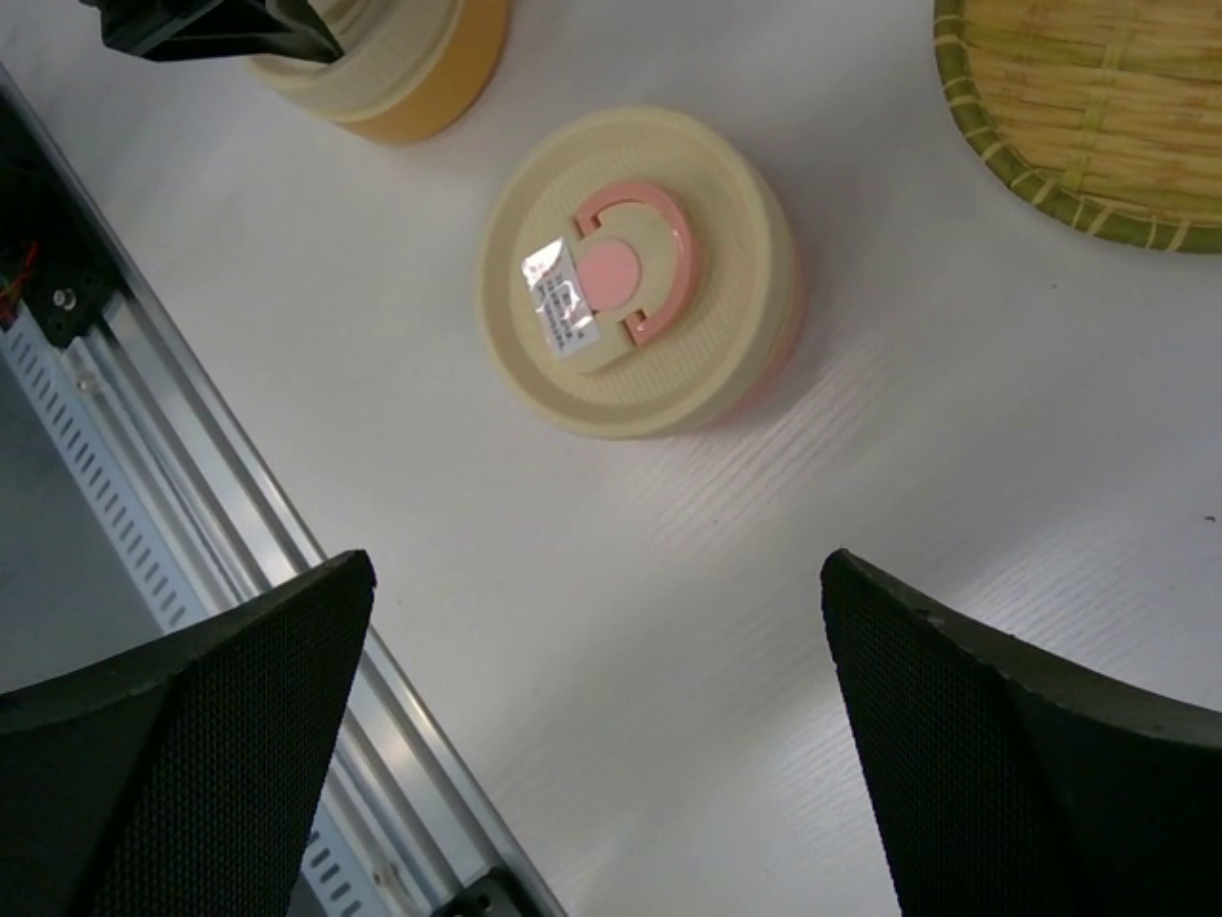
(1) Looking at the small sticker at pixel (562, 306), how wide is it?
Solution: 0.018 m
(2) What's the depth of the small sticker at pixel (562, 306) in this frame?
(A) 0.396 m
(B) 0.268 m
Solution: (B)
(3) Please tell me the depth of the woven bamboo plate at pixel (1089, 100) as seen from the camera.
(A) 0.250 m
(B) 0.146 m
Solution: (A)
